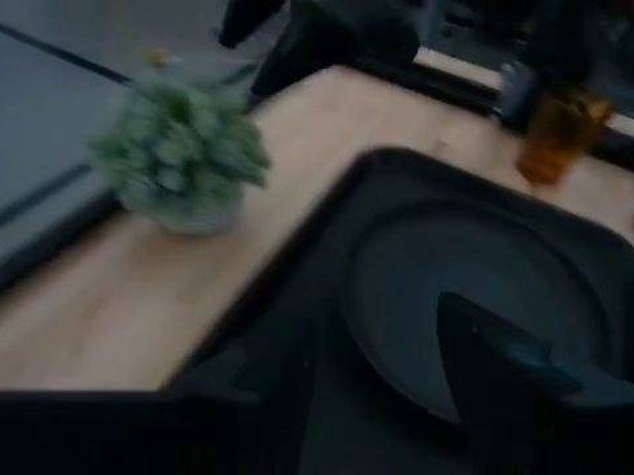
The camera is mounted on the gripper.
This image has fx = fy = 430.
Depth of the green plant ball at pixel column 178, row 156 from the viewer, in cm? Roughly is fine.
The camera is 37 cm from the green plant ball at pixel column 178, row 156.
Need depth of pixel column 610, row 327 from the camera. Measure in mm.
Around 375 mm.
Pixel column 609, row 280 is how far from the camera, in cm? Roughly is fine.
Around 45 cm.
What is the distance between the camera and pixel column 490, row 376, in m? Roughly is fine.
Maybe 0.08 m.
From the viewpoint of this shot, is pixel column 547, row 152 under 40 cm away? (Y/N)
N
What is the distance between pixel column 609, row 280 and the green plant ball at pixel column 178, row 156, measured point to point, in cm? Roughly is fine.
Estimated: 46 cm.
